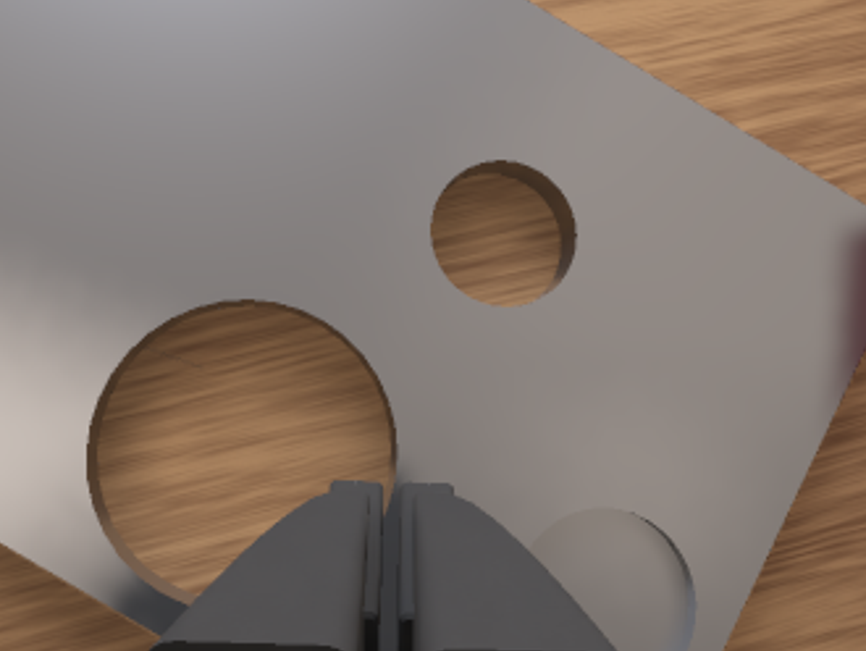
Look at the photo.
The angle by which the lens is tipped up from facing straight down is 11 degrees.
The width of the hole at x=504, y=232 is 2.7 centimeters.
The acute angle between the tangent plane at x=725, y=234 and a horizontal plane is 0 degrees.
